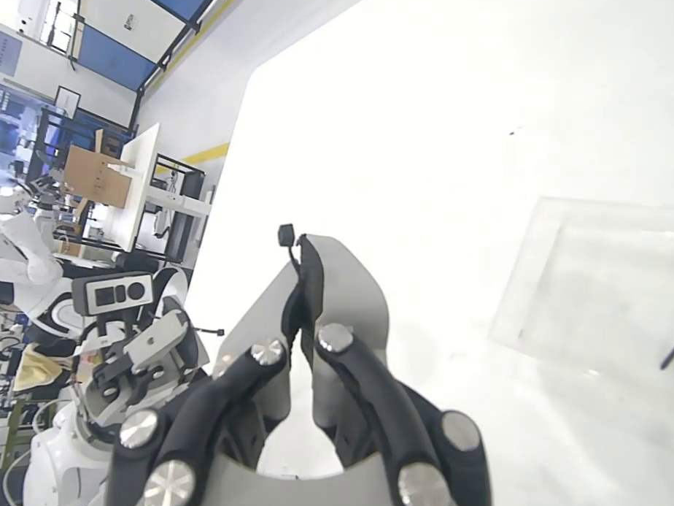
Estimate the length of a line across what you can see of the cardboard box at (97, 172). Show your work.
Physical size ≈ 21.3 cm
Edges: (90, 198), (103, 155)
Size in the image = √((103 − 90)² + (198 − 155)²) = 45 px
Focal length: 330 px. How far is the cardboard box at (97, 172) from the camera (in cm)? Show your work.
Distance = focal length × physical size / size in the image = 330 × 21.3 / 45 = 156.2 cm
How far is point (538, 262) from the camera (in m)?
0.23
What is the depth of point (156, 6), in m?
3.20
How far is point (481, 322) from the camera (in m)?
0.25
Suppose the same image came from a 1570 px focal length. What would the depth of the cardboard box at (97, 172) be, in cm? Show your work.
Distance = focal length × physical size / size in the image = 1570 × 21.3 / 45 = 743.1 cm
